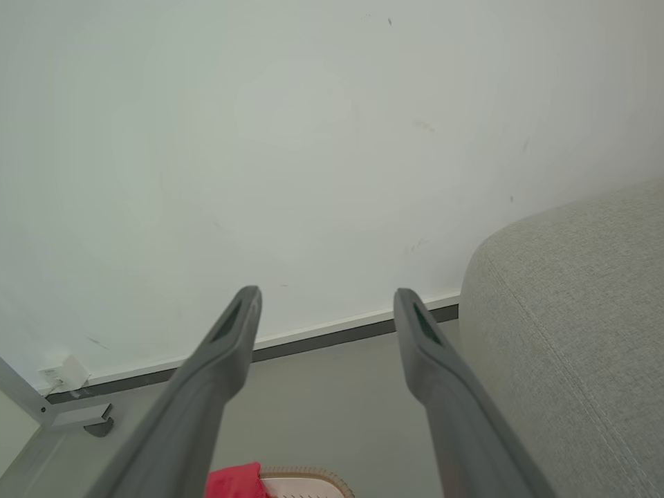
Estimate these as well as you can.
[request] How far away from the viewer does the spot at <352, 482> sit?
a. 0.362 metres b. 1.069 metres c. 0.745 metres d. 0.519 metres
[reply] d
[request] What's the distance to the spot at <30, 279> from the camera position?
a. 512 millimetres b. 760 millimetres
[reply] b
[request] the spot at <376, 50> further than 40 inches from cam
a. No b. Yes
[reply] a
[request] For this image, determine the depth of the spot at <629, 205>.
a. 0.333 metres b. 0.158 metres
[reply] a
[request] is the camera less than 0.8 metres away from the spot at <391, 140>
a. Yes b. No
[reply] a
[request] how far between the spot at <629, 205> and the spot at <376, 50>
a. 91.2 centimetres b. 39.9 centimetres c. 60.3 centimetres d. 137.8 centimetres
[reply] b
